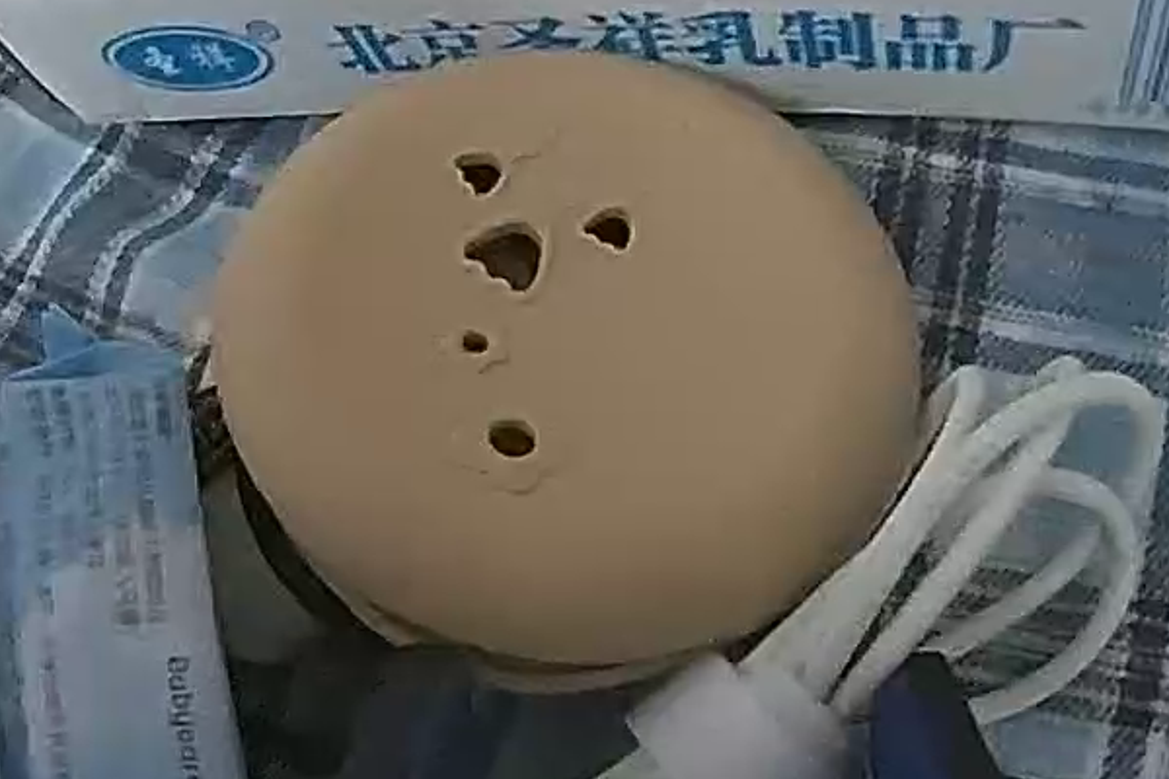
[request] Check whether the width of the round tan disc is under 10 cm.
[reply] yep
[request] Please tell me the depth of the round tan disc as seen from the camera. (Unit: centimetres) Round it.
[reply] 13
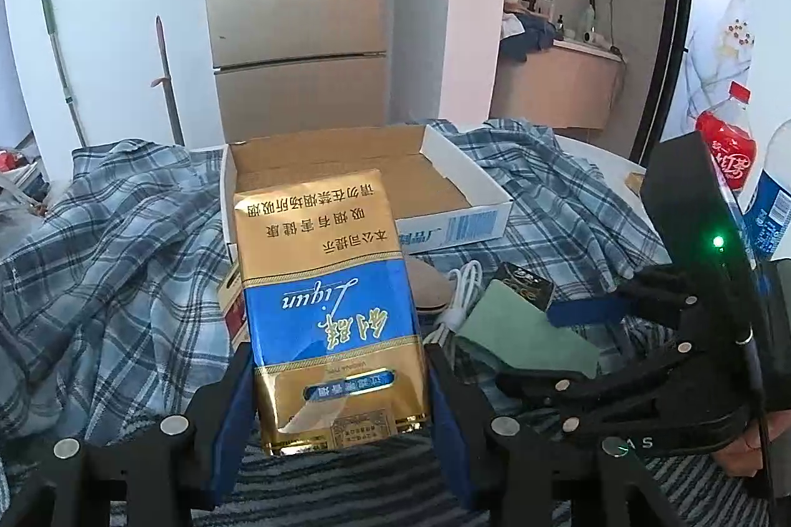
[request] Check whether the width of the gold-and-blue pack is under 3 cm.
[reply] nope
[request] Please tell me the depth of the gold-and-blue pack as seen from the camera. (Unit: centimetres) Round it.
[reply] 11
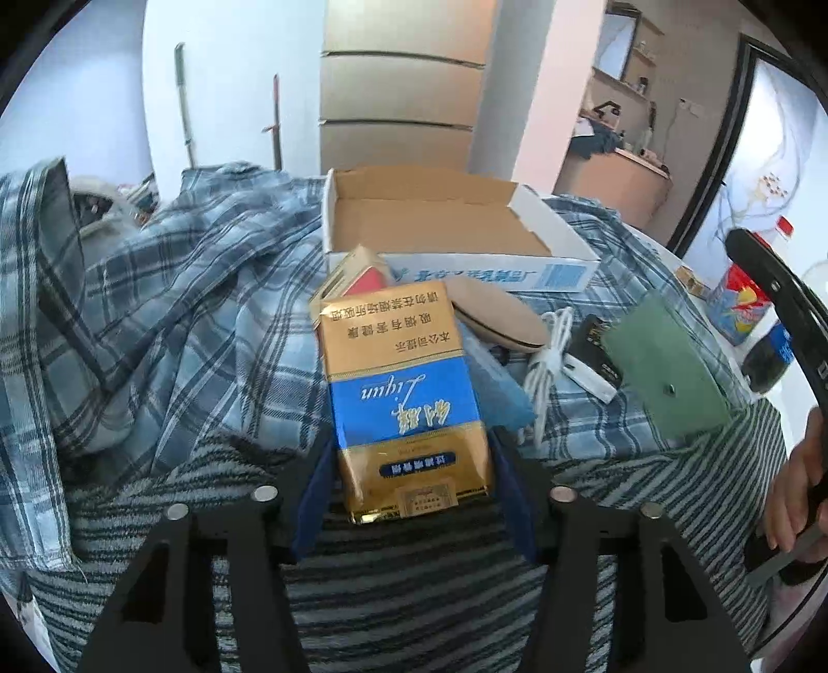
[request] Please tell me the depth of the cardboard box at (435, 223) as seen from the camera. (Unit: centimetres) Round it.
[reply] 32
